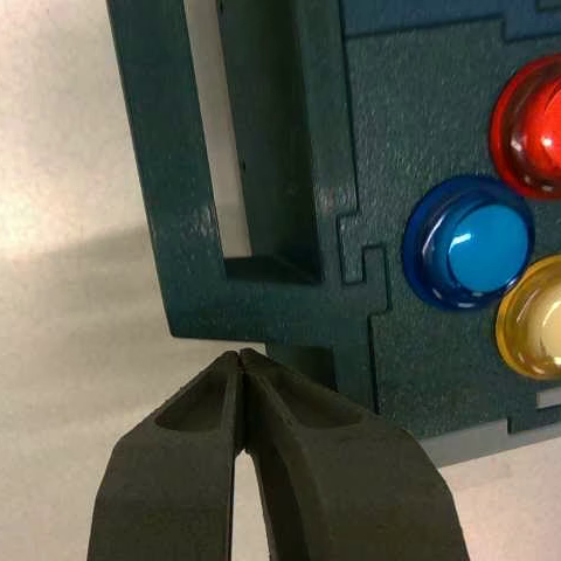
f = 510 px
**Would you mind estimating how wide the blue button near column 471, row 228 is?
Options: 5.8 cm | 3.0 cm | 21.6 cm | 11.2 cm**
3.0 cm

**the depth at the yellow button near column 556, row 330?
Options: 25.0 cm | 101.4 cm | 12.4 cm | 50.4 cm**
12.4 cm

